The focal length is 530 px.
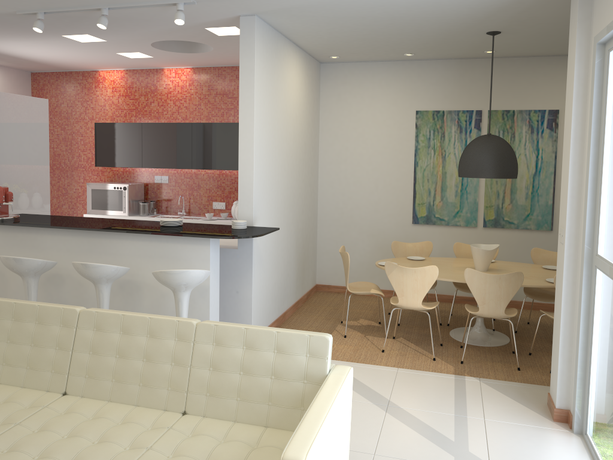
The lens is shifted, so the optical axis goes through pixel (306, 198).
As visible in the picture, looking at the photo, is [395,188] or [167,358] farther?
[395,188]

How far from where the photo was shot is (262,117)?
5.20 m

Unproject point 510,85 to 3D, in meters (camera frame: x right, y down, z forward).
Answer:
(2.57, -1.42, 6.68)

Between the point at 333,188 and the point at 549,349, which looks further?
the point at 333,188

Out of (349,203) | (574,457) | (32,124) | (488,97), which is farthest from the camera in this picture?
(349,203)

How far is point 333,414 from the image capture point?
2.43 metres

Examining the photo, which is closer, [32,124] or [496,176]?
[496,176]

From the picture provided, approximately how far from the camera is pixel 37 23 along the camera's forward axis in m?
4.91

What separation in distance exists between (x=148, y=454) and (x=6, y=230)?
11.3ft

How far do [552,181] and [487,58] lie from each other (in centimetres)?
174

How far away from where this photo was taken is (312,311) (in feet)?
21.5

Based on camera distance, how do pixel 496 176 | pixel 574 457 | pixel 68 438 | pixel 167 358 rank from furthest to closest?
pixel 496 176
pixel 574 457
pixel 167 358
pixel 68 438

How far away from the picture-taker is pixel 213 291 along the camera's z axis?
461 centimetres

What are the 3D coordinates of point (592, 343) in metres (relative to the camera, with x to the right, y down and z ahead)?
(1.90, 0.96, 3.52)

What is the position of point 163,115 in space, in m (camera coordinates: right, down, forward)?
(-2.17, -1.26, 8.01)

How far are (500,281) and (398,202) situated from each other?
100 inches

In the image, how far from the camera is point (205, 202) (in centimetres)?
793

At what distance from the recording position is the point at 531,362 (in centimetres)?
500

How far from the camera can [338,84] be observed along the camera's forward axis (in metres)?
7.27

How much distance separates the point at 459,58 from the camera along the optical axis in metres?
6.83

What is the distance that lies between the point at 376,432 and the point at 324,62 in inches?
199

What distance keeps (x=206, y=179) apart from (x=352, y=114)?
2385 millimetres

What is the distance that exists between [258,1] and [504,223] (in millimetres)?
4215
